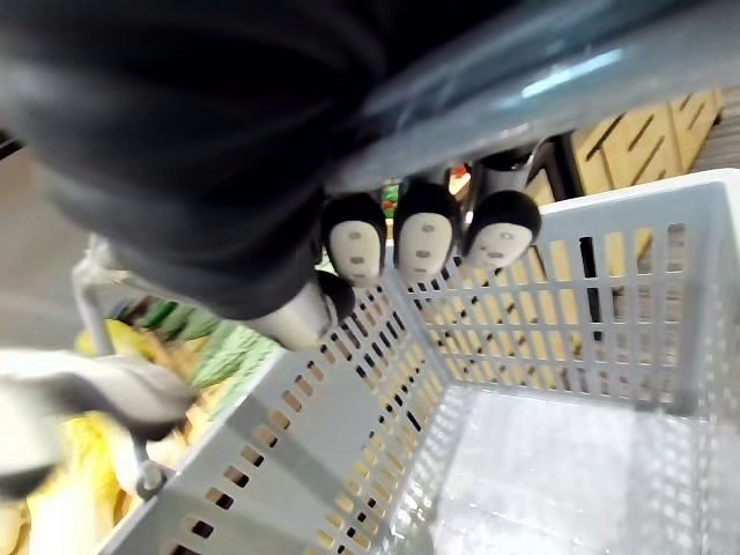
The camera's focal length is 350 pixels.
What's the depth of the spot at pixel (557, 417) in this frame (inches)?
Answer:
About 12.0 in from the camera.
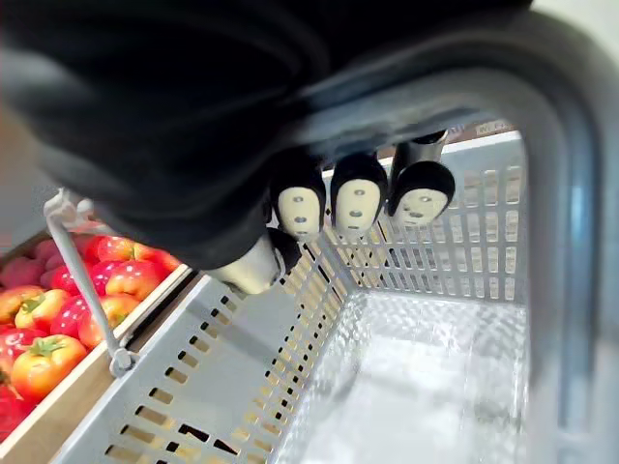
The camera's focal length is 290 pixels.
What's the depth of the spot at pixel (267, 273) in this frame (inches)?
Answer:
About 4.0 in from the camera.
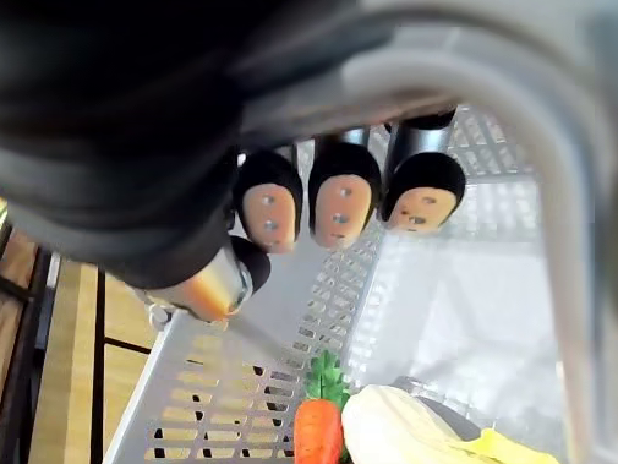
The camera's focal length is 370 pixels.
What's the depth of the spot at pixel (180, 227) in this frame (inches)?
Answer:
About 2.7 in from the camera.
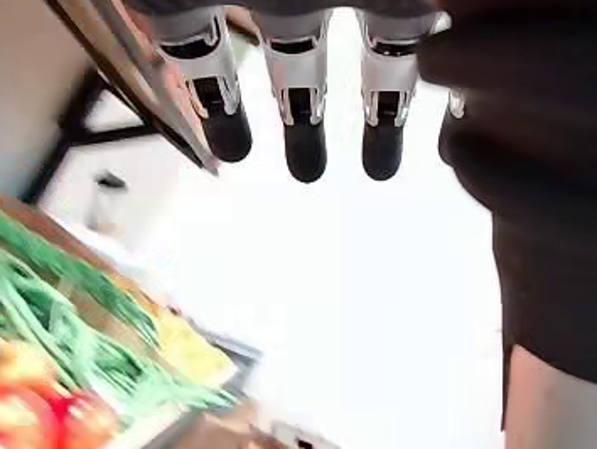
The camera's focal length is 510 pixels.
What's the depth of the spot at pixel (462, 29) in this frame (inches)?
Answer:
About 2.5 in from the camera.
